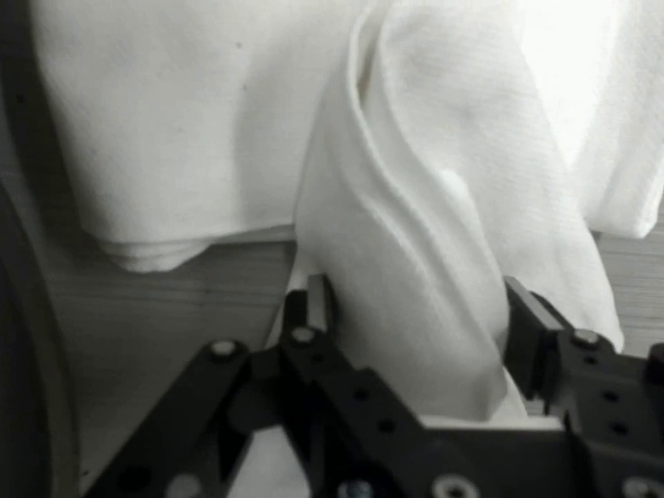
- Give an estimate of the distance between the towel at (398, 208) and the surface at (104, 454).
- I get 14.5 cm.
- How far does the towel at (398, 208) lie from the point of view of this shot?
- Approximately 13.5 cm.
- Can you tell how far the surface at (104, 454) is from the camera?
- 18.8 cm or so.
- What's the z-distance of the surface at (382, 450) from the camera?
- Estimated at 8.2 cm.
- Give me the depth of the surface at (532, 305).
- 14.9 cm.
- The surface at (215, 140): less than 20 cm from camera? Write 1 for yes and 0 for no.
- 1
- Is the surface at (34, 430) set back farther from the camera than the surface at (537, 330)? Write 1 for yes and 0 for no.
- 1
- How far back from the lens is the surface at (508, 84)?
- Close to 14.5 cm.
